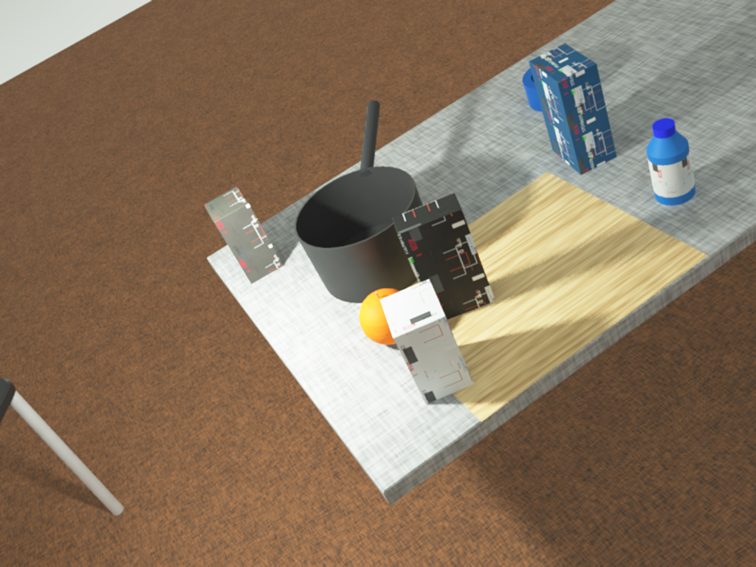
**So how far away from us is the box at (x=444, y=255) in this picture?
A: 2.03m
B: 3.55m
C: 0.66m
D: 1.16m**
D

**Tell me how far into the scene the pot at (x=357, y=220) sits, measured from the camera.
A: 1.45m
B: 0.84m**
A

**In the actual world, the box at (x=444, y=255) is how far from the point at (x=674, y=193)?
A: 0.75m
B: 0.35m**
B

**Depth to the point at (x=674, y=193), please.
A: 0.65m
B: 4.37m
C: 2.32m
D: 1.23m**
D

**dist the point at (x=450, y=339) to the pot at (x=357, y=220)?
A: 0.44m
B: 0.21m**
A

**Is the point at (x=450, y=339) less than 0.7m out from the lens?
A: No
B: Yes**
A

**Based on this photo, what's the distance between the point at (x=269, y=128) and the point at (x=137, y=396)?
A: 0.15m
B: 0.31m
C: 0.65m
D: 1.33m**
D

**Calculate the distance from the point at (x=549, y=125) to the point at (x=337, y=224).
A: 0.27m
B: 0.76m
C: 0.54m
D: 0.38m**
D

